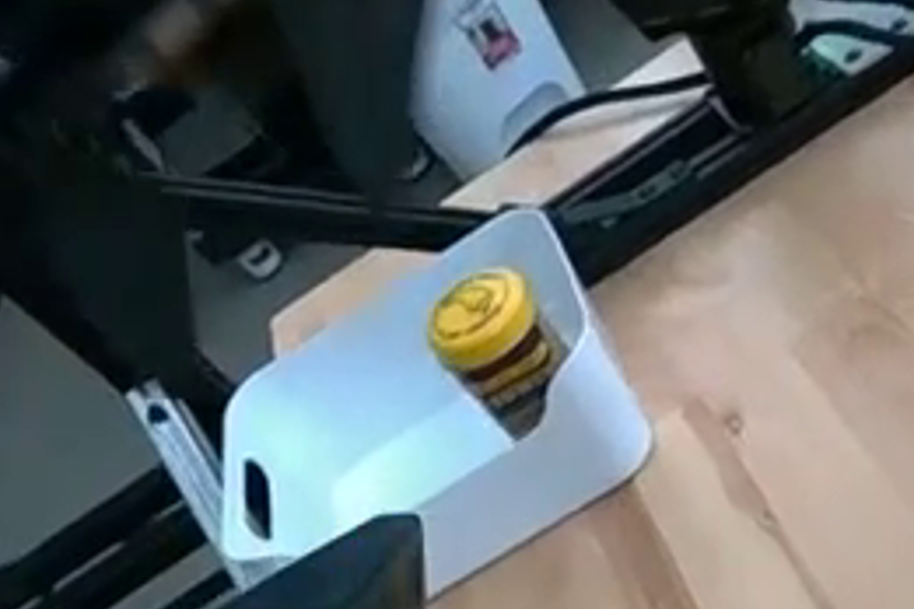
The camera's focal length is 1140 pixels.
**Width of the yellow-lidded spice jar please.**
Around 58 millimeters.

